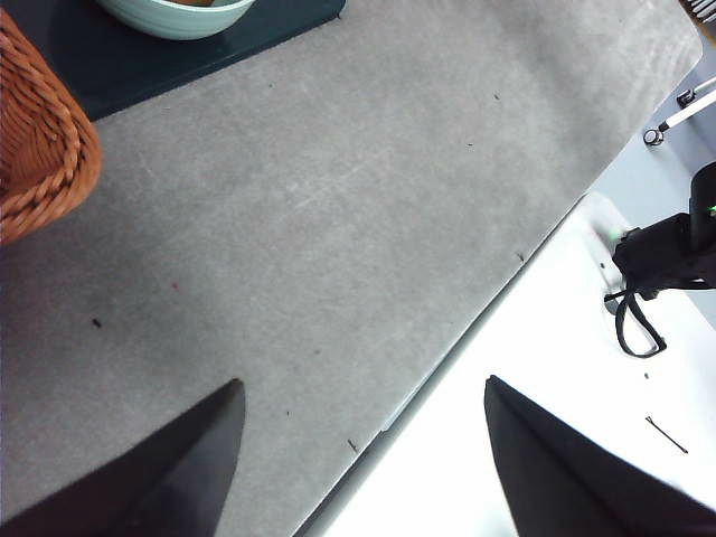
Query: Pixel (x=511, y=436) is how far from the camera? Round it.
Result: 10 cm
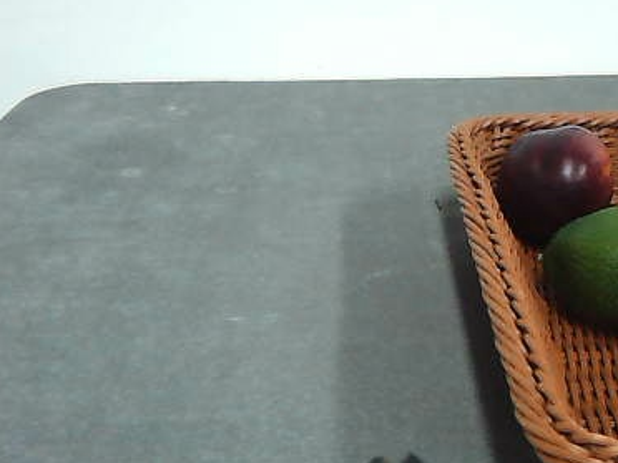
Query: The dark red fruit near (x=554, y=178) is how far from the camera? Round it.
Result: 37 cm
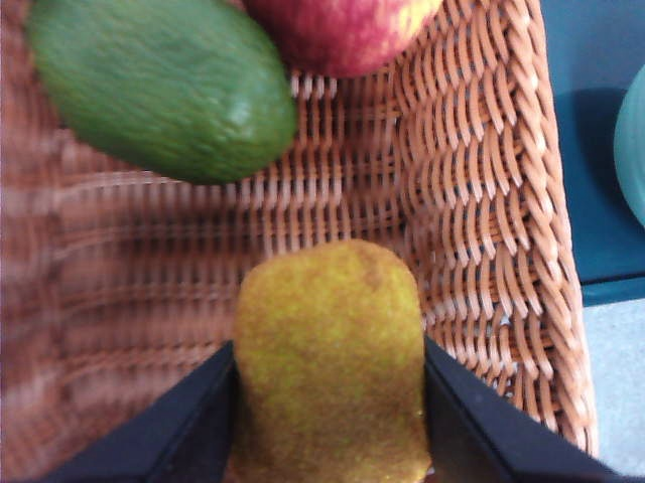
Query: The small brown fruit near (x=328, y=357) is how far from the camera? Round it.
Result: 9 cm
